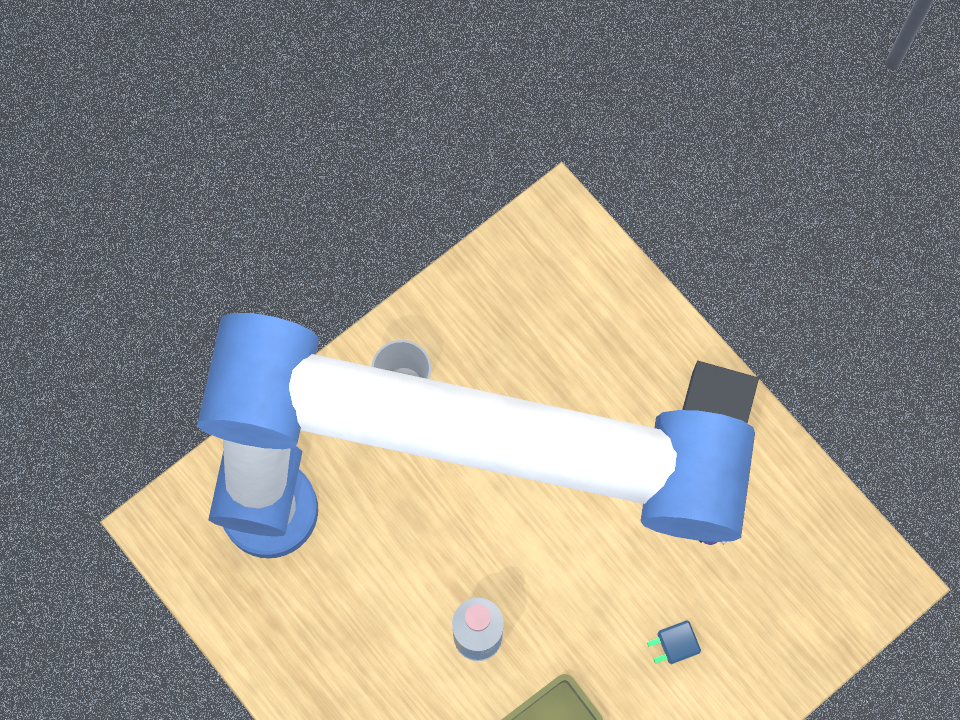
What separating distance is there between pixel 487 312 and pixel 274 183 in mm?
1002

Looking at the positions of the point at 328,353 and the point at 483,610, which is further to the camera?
the point at 328,353

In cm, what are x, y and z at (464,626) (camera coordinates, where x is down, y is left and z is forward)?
(31.3, 1.8, 207.5)

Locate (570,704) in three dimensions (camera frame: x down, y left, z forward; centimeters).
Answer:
(42.7, -11.2, 219.4)

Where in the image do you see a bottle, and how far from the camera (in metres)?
[477,629], 2.047 metres

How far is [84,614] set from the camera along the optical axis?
3.008m

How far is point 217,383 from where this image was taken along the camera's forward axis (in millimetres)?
1590

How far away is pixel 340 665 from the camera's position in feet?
7.250

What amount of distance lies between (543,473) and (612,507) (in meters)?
0.661

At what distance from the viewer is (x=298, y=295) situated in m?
3.168

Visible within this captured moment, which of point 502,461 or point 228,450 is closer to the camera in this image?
point 502,461

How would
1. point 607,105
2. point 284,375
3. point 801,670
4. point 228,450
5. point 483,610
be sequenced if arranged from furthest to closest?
1. point 607,105
2. point 801,670
3. point 483,610
4. point 228,450
5. point 284,375

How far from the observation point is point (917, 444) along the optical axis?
309.2 centimetres

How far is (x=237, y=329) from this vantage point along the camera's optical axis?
62.99 inches

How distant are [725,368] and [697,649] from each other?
1.171 feet

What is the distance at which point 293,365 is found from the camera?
1600 mm

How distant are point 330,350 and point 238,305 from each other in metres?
0.874

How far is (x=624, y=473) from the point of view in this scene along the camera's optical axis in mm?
1616
